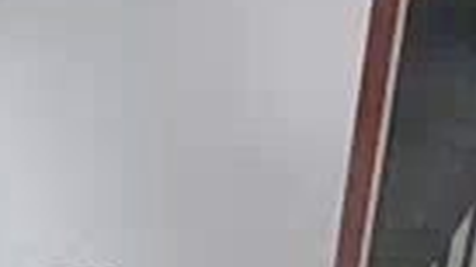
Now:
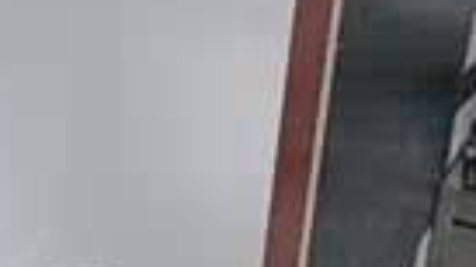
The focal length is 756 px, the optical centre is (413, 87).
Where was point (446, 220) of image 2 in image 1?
out of view
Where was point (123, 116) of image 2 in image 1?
[220, 53]
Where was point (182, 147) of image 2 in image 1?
[273, 84]
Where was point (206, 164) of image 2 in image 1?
[294, 101]
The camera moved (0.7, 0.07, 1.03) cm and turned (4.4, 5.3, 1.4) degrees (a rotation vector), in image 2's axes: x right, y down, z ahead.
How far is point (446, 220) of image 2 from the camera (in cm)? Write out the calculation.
Match in image 1: out of view, so can't triangulate
Depth by eye ≈ 722.1 cm
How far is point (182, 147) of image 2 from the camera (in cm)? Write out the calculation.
Match in image 1: (273, 84)
Lens distortion: small
Corrected for the turn = (273, 84) rotated by (-4.4, -5.3, -1.4) degrees = (199, 147)
Parallax in x = 199 - 182 = 17 px
Pixels from centre = 199 - 413 = -214 px
Depth = (focal length · move right - pixels from centre · move ahead) / parallax = (756 · 0.7 - (-214) · 1.03) / 17 = (529.2 - (-220.42)) / 17 = 749.62 / 17 = 44.1 cm
